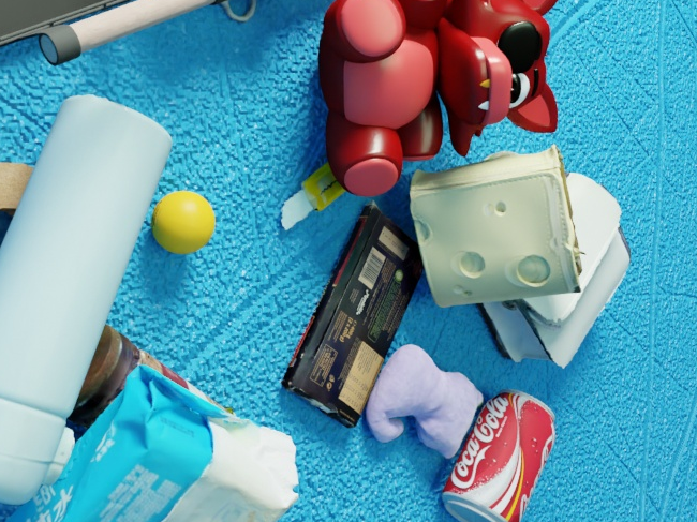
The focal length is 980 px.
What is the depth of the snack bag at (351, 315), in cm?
73.2
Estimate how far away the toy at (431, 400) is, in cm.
75.9
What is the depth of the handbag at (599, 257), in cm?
83.7
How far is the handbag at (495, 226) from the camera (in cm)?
75.3
